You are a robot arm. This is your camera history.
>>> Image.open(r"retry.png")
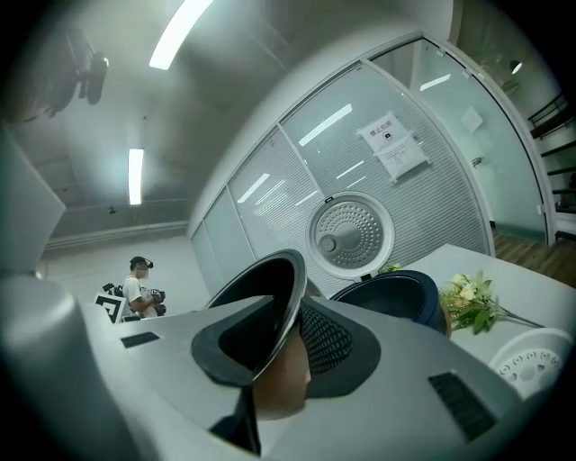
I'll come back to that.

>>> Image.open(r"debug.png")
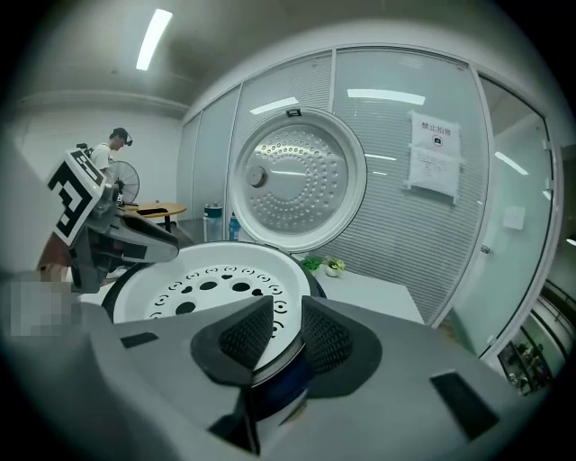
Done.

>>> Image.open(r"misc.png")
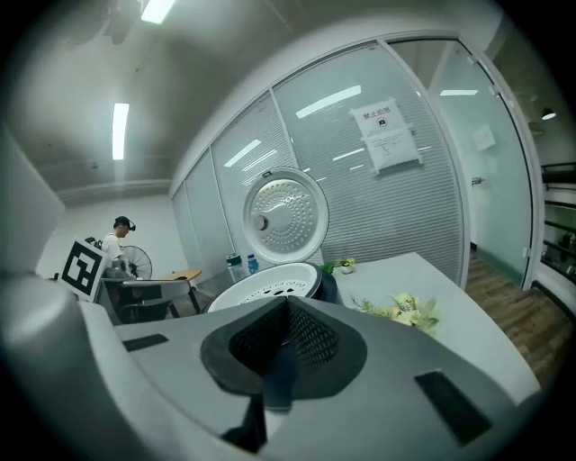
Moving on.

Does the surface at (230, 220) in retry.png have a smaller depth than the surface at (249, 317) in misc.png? No
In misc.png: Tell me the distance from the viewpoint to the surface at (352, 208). ~0.88 m
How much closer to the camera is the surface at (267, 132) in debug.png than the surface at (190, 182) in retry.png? 2.30 m
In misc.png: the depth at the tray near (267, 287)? ~0.34 m
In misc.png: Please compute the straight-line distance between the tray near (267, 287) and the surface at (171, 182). ~3.55 m
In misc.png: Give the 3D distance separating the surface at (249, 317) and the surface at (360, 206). ~0.97 m
